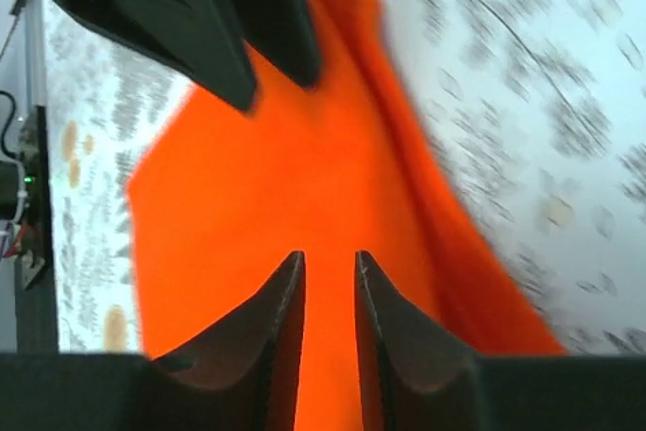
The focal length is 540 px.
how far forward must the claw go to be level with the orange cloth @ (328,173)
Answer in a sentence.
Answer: In the gripper's forward direction, the gap from the tips to the orange cloth @ (328,173) measures 6.1 cm.
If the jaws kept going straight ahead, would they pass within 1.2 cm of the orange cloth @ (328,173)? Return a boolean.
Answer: False
